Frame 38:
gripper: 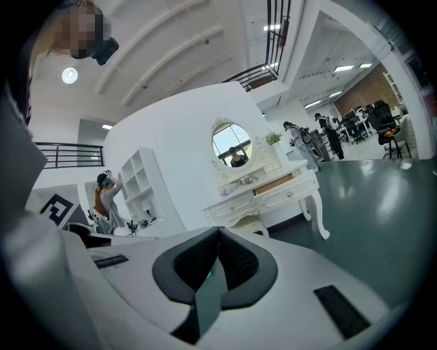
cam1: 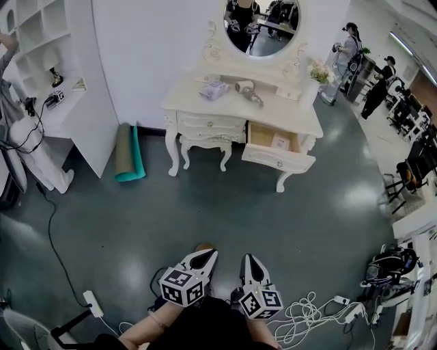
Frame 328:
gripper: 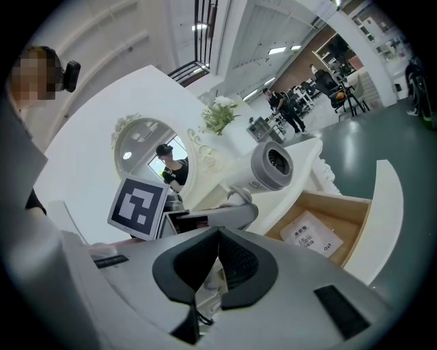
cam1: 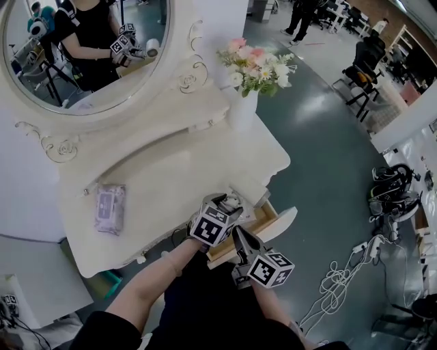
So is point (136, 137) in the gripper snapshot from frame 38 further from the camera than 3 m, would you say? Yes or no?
no
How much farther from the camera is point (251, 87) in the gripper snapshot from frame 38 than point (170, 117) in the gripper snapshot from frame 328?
1.93 m
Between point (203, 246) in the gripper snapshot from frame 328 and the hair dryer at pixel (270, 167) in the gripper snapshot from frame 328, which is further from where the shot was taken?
the hair dryer at pixel (270, 167) in the gripper snapshot from frame 328
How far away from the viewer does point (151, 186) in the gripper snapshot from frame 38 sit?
roughly 1.26 m
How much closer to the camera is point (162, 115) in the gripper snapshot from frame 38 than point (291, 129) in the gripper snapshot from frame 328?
1.60 m
